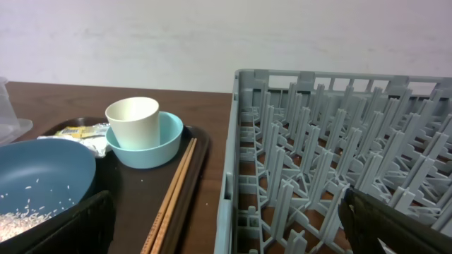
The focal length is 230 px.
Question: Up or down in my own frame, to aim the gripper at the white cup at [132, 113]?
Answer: Down

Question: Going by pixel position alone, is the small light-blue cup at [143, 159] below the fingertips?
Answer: No

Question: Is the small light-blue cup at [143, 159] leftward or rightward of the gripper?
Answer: Left

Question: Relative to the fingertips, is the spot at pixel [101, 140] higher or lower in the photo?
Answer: Higher

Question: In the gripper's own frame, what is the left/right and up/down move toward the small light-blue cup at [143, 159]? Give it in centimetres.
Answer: 11.9 centimetres to the left and 11.2 centimetres down

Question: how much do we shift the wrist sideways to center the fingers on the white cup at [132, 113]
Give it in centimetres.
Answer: 14.6 centimetres to the left

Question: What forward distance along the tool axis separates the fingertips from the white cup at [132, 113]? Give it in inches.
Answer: Around 10.3 inches

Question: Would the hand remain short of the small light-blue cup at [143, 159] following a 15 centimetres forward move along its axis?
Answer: Yes

